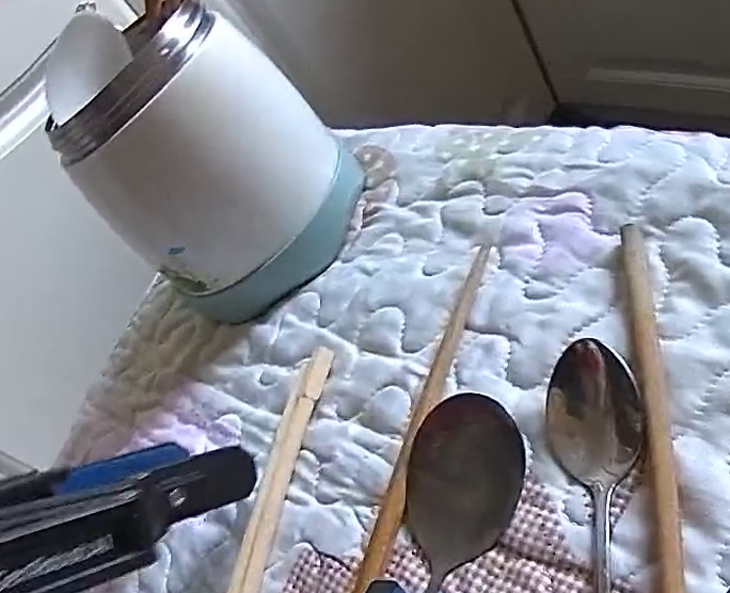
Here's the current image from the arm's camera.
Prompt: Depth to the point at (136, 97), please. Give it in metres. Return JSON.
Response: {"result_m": 0.232}

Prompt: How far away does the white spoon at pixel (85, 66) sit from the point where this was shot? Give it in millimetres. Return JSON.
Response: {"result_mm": 241}

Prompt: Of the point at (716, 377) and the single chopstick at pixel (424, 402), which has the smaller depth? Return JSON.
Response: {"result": "point at (716, 377)"}

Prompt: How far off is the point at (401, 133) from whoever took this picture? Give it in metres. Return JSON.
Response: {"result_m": 0.330}

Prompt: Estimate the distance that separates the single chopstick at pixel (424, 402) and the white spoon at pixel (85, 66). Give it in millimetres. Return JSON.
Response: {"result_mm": 191}

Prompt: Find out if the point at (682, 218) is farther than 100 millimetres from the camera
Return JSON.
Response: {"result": true}

